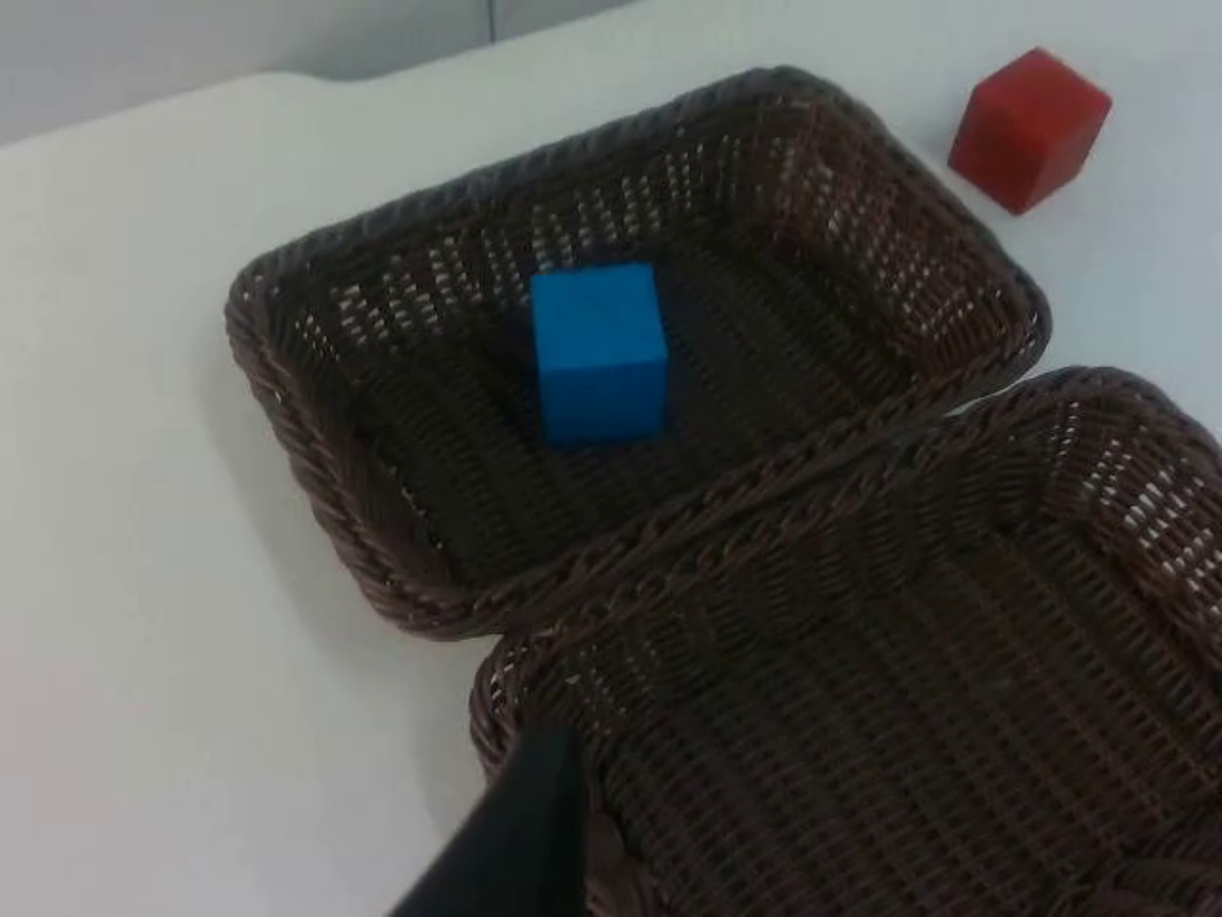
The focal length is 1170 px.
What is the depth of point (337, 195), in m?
0.58
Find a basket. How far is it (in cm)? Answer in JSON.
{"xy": [842, 304], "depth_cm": 53.7}
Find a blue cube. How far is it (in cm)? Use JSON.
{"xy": [600, 342], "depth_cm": 45.1}
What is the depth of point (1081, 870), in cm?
12.2
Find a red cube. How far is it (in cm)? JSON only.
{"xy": [1033, 119], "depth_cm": 55.7}
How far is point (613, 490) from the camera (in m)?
0.48
